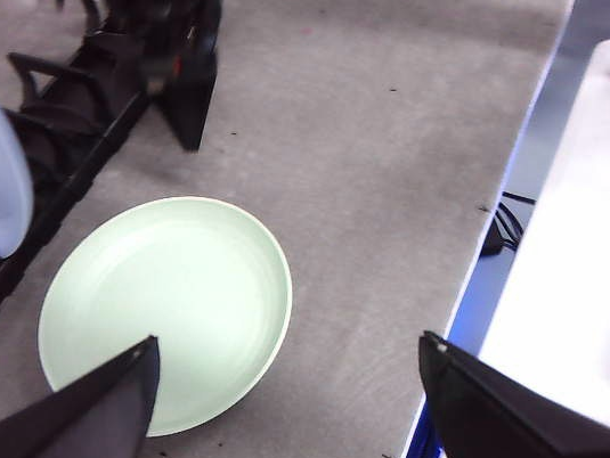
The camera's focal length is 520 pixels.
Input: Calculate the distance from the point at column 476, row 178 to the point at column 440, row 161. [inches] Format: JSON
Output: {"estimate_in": 1.4}
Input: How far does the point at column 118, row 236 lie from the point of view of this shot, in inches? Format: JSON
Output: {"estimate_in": 17.6}
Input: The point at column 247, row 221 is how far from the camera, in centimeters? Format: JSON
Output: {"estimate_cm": 43.5}
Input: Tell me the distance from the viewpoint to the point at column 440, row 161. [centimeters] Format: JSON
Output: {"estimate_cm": 47.7}
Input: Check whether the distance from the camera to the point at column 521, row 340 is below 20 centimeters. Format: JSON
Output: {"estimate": false}
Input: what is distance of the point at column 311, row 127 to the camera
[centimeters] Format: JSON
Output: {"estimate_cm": 51.3}
